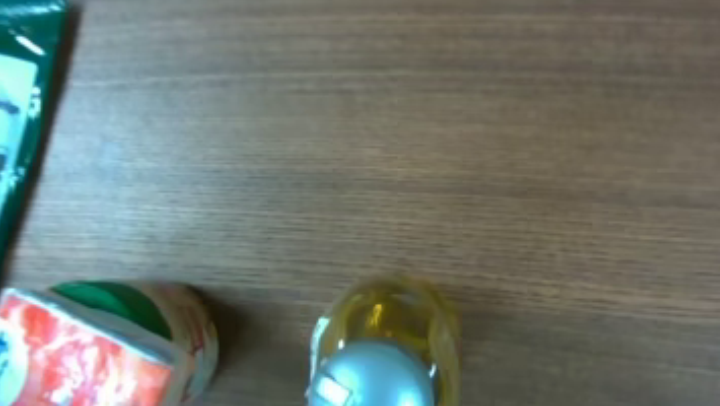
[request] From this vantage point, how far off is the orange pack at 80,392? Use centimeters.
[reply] 22.1
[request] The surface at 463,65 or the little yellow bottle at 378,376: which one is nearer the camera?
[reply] little yellow bottle at 378,376
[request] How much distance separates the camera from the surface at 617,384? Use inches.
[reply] 11.9
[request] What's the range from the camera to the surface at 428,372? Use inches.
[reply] 6.3
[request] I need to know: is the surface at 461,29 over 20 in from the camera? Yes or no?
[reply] no
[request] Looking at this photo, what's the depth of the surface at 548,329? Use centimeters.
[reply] 30.9
